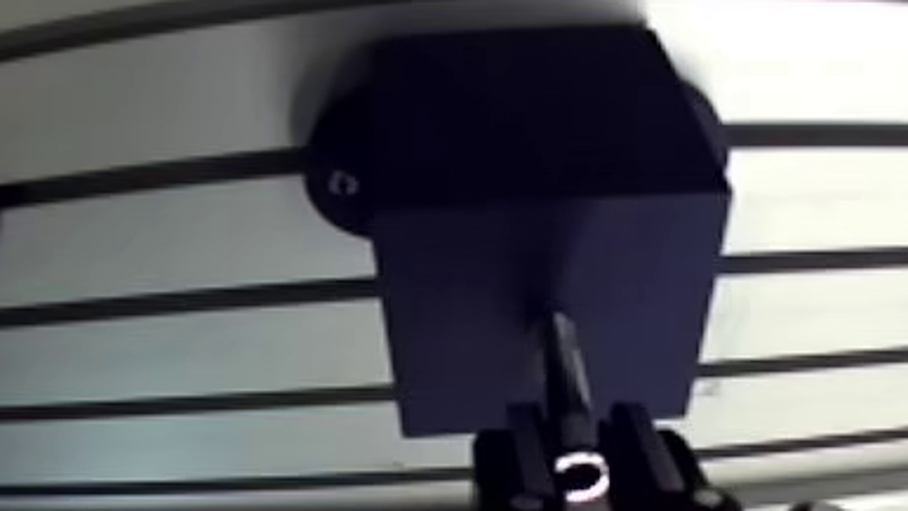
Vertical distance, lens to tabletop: 0.22 meters.
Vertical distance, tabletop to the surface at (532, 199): 0.07 meters.
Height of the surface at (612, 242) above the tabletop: 0.07 meters.
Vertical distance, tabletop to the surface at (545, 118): 0.04 meters.
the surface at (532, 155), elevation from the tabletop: 0.06 meters.
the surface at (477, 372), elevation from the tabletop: 0.07 meters.
